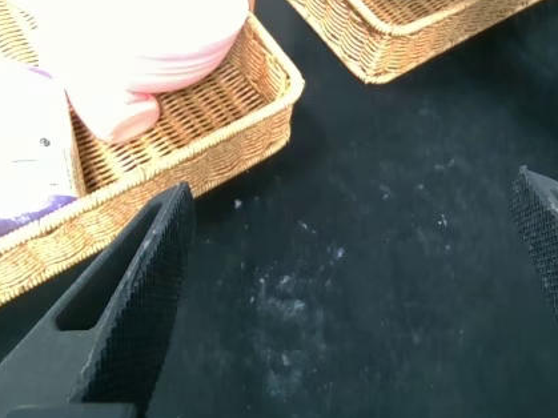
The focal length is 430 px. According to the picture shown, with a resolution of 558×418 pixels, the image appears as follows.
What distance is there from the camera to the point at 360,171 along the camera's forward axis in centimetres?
37.7

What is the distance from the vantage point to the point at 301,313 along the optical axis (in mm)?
318

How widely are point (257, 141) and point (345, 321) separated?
0.155m

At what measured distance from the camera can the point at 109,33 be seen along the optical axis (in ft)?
0.886

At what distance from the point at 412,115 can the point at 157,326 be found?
37.1 cm

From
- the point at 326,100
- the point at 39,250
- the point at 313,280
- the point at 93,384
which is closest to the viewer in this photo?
the point at 93,384

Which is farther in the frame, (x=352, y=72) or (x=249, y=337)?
(x=352, y=72)

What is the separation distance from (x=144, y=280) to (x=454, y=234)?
324mm

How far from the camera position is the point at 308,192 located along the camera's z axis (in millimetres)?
363

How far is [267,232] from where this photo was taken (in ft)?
1.127

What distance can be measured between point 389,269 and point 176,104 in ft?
0.749

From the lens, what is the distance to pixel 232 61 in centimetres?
39.5

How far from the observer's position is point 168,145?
0.362 m

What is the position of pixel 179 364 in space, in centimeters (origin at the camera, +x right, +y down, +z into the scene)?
(-6.6, 10.4, 29.6)

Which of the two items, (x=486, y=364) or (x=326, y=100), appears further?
(x=326, y=100)

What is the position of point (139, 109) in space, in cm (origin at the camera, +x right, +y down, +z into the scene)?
(-10.4, -7.5, 33.3)

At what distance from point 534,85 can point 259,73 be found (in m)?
0.310

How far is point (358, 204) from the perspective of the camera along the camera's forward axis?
14.30 inches

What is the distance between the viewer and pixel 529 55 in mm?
468

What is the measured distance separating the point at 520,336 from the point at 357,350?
135 mm

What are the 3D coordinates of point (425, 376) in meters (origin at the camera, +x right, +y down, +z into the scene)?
(0.107, 0.122, 0.307)

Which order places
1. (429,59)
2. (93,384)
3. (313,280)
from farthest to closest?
(429,59) > (313,280) > (93,384)
